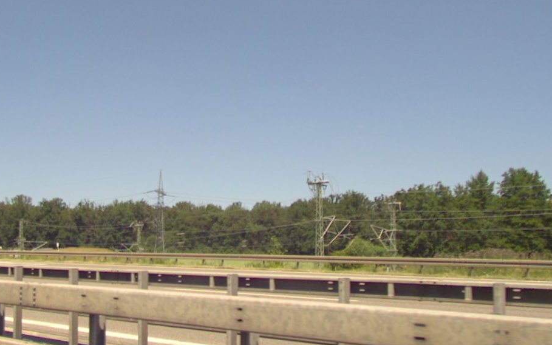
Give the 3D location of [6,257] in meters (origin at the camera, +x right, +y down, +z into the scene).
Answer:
(-9.83, 2.97, 20.87)

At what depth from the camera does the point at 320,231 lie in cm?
5863

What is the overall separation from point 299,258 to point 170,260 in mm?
8365

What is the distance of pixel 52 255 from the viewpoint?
39744 millimetres

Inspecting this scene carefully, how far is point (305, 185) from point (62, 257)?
26.8 metres

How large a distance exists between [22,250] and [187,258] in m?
13.0

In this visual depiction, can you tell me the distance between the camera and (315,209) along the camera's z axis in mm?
58826

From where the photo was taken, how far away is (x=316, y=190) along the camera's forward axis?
5926cm

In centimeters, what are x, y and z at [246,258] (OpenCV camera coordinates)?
(-153, 435, 3160)

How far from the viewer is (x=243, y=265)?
32.2 m

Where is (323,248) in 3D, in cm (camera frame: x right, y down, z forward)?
(443, 700, 5853)

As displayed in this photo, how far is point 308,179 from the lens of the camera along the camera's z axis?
196 feet

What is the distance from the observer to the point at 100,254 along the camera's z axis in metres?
37.4

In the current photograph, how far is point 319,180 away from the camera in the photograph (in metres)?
59.1

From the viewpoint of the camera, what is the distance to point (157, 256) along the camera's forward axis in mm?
34872

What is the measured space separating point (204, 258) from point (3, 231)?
13.7 metres

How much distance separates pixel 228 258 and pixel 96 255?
1046 cm
